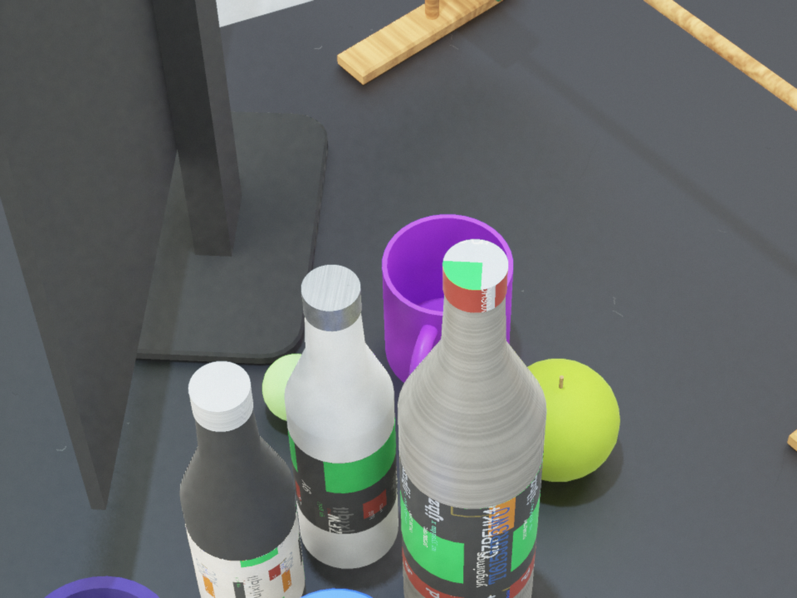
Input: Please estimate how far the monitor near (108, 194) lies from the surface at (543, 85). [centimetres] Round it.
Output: 47
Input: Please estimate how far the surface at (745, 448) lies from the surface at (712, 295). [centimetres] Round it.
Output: 12
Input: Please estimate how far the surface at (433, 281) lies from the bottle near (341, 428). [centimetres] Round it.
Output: 24
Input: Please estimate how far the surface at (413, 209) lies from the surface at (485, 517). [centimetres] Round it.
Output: 37
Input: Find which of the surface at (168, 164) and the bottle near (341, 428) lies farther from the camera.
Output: surface at (168, 164)
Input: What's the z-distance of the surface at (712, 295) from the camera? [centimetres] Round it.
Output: 119
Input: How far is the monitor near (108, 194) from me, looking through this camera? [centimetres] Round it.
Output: 94
